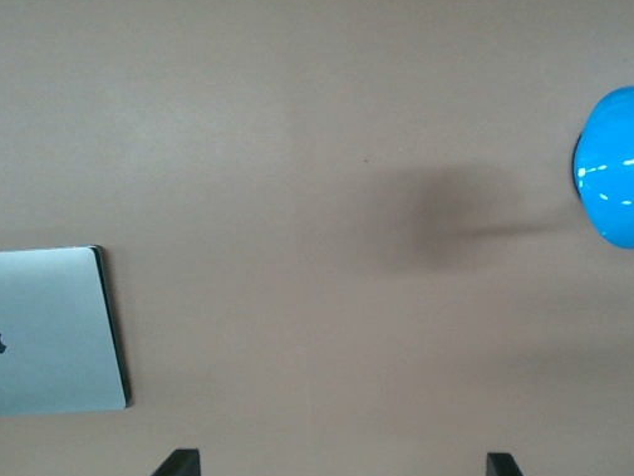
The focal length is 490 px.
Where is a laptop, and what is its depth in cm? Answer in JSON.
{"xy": [48, 358], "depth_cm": 60.8}
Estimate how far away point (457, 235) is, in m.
0.59
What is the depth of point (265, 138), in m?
0.56
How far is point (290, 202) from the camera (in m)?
0.58
